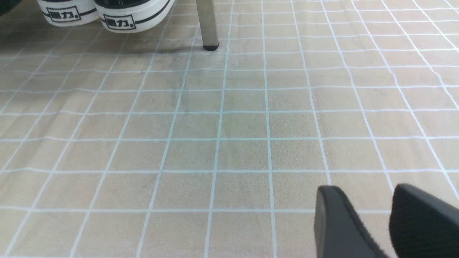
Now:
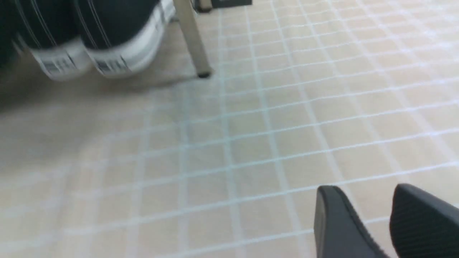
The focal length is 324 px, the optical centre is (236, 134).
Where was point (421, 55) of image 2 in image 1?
[431, 60]
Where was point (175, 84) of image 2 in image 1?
[179, 50]
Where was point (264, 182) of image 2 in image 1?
[251, 159]
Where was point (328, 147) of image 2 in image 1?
[321, 135]
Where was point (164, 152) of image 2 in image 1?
[156, 115]
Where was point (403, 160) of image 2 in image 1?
[394, 158]
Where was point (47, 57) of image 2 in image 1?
[51, 0]
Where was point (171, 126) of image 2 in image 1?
[168, 91]
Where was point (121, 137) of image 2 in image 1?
[115, 94]
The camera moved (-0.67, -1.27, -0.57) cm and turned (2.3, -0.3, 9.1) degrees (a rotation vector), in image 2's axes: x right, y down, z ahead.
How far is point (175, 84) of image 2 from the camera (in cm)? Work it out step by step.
Match in image 1: (179, 50)
Lens distortion: small
Corrected for the turn = (179, 50) rotated by (-2.3, 0.3, -9.1) degrees = (170, 74)
Shift in y = 74 - 84 = -10 px
Pixels from centre = 74 - 134 = -60 px
Depth = (focal length * move down - pixels from centre * move ahead) / shift = (324 * (-1.27) - (-60) * (-0.57)) / (-10) = (-411.48 - 34.2) / (-10) = -445.68 / (-10) = 44.6 cm
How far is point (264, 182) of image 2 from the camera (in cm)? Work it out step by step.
Match in image 1: (251, 159)
Lens distortion: small
Corrected for the turn = (251, 159) rotated by (-2.3, 0.3, -9.1) degrees = (258, 169)
Shift in y = 169 - 182 = -13 px
Pixels from centre = 169 - 134 = 35 px
Depth = (focal length * move down - pixels from centre * move ahead) / shift = (324 * (-1.27) - 35 * (-0.57)) / (-13) = (-411.48 - (-19.95)) / (-13) = -391.53 / (-13) = 30.1 cm
